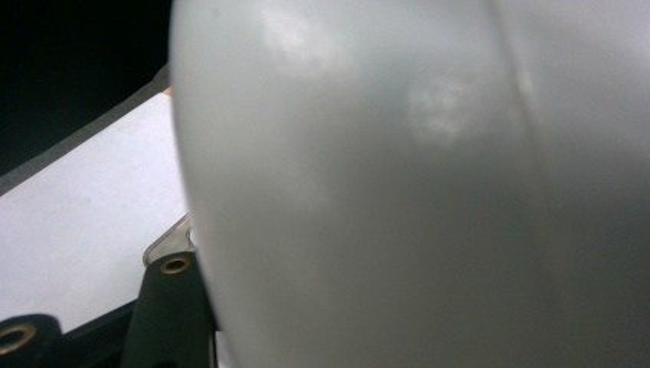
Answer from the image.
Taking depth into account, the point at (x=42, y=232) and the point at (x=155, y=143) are 6.0 in apart.
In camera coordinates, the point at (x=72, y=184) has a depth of 15.0 in.
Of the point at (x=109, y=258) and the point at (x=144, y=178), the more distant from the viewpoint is the point at (x=144, y=178).
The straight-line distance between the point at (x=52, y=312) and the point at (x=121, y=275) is 2.3 in.
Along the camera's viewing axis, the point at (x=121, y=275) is 12.2 in out.
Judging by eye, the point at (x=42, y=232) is 13.4 in from the camera.
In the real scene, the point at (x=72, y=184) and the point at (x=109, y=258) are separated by 4.8 in, point to point.
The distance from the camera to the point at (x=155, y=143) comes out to 16.7 in.
